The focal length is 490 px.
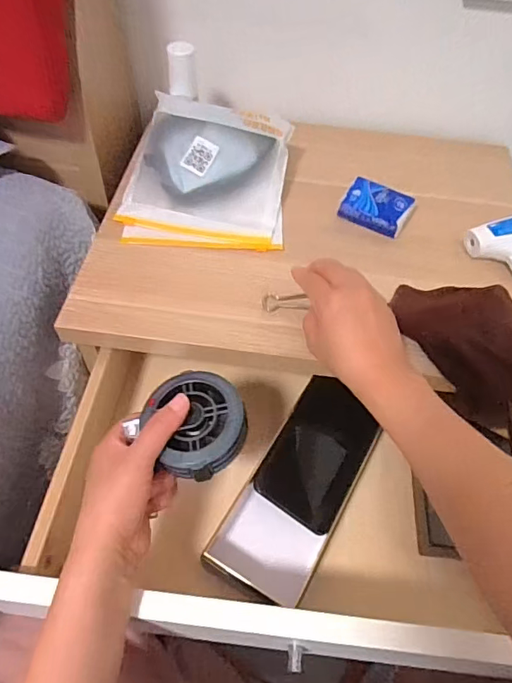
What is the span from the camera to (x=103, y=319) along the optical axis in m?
0.467

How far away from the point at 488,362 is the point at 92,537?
1.140 feet

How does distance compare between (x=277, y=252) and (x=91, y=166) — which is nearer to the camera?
(x=277, y=252)

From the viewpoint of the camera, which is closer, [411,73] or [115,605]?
[115,605]

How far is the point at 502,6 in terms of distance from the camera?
0.547 meters

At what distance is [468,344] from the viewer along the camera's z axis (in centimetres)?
42.8

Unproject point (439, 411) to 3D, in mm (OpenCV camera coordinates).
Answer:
(131, 50, 347)

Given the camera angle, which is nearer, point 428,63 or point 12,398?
point 12,398

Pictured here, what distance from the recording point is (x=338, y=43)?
0.635m

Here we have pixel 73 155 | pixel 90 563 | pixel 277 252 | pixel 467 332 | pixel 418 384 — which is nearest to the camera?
pixel 90 563

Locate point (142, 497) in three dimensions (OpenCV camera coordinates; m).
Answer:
(-0.081, 0.112, 0.350)

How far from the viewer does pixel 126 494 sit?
34.3cm

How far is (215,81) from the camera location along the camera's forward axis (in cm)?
69.2

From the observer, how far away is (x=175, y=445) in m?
0.367

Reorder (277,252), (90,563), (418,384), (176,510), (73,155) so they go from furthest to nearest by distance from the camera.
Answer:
(73,155)
(277,252)
(176,510)
(418,384)
(90,563)

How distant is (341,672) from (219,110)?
0.758m

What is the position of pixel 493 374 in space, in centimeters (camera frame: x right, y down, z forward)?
(20.8, 2.9, 42.9)

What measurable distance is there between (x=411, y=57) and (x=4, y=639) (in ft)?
2.471

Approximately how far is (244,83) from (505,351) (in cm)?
51.6

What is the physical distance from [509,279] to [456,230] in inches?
3.42

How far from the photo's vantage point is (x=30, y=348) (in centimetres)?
47.1

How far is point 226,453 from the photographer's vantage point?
1.236 feet

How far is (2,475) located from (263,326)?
275 millimetres
